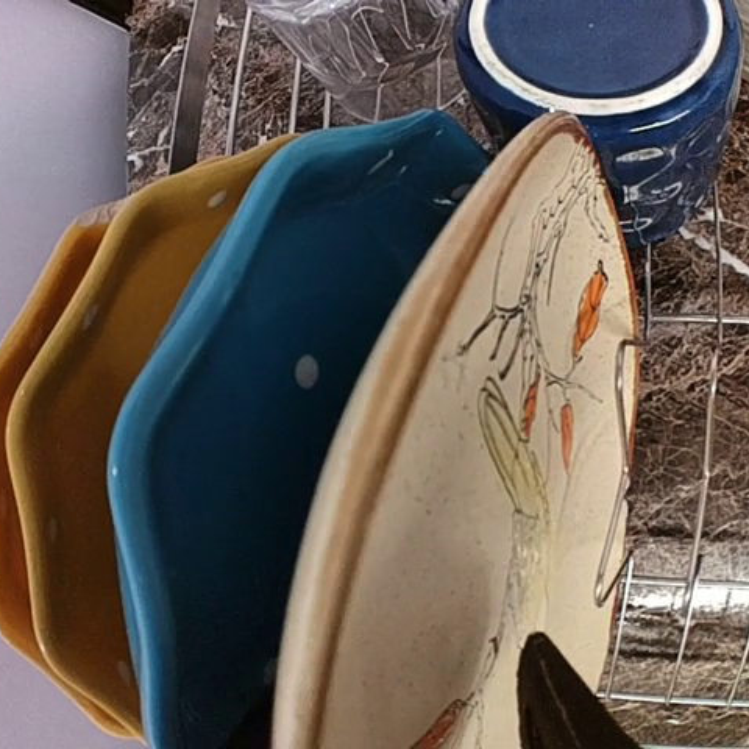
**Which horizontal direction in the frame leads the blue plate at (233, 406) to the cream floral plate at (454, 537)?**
Right.

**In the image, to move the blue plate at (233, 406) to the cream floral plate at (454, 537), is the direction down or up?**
Down.

